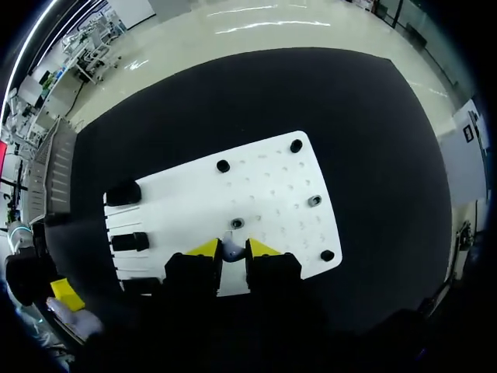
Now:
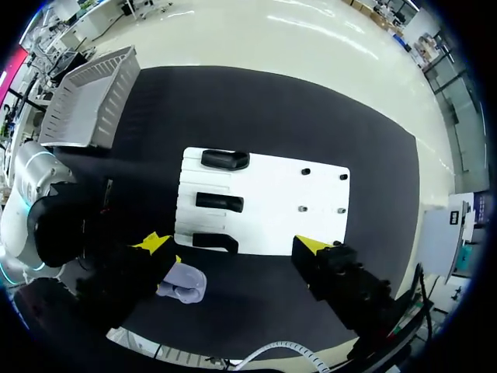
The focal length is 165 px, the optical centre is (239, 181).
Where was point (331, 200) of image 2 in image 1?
[285, 190]
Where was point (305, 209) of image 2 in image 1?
[239, 223]
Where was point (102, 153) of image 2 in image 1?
[65, 218]
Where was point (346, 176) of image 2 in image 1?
[300, 142]
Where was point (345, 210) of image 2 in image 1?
[320, 198]
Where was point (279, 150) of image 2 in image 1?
[183, 155]
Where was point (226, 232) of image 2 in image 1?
[154, 275]
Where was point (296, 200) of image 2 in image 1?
[222, 213]
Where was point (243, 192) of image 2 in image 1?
[152, 224]
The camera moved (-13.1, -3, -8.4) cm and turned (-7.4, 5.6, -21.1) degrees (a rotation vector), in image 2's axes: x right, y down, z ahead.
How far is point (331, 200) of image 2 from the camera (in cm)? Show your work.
In image 1: (285, 190)
Lens distortion: too large to triangulate
Depth ≈ 25.0 cm
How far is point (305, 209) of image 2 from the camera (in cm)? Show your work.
In image 1: (239, 223)
Lens distortion: too large to triangulate
Depth ≈ 24.3 cm
